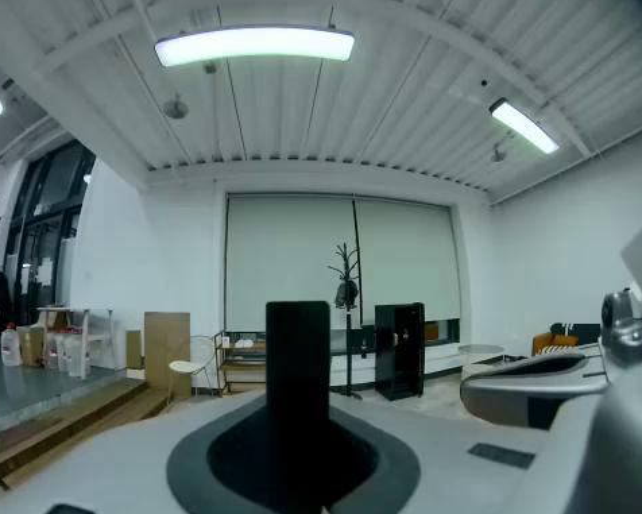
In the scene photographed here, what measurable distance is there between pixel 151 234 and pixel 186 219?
54.1 cm

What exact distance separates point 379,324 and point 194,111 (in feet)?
10.244

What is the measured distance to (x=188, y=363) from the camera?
169.8 centimetres

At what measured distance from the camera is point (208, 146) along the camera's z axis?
2199mm

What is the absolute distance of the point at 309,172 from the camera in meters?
2.699

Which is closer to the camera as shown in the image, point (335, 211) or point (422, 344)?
point (422, 344)

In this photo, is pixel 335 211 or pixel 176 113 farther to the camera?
pixel 335 211

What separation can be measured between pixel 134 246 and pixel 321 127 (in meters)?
2.826

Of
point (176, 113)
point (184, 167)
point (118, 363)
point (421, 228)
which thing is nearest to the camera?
point (176, 113)

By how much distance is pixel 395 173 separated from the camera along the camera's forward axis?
3.015 meters

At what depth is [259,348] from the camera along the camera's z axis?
1.844 m

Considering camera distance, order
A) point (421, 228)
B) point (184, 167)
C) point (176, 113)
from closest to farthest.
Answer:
point (176, 113), point (184, 167), point (421, 228)

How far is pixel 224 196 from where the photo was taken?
262.5 centimetres

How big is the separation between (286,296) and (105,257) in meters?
2.690

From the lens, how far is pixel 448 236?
335.1cm

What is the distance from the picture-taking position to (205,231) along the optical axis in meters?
2.345

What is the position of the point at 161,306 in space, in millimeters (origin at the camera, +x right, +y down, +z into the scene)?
(-1956, 567, 1987)

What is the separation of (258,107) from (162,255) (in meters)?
2.076

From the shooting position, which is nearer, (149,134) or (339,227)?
(149,134)

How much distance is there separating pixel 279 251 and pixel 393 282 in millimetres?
1654

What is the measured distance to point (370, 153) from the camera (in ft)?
8.926

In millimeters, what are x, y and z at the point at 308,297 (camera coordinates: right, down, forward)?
(-158, 519, 2586)

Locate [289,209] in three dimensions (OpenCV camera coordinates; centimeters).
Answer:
(-43.2, -67.1, 284.8)
